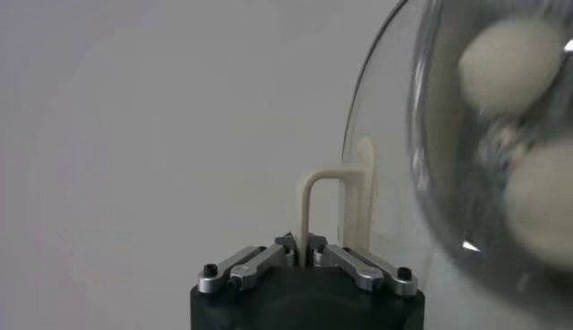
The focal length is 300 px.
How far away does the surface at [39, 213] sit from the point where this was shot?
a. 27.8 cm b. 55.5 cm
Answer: b.
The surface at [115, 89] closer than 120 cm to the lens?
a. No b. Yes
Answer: b.
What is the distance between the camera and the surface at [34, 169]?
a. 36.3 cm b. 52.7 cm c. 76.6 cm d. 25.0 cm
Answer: b.
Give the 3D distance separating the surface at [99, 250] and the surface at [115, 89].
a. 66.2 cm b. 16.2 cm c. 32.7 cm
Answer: c.
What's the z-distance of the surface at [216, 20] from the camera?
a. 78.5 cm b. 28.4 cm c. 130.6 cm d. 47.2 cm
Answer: d.
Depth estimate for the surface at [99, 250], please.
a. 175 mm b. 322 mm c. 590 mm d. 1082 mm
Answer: c.
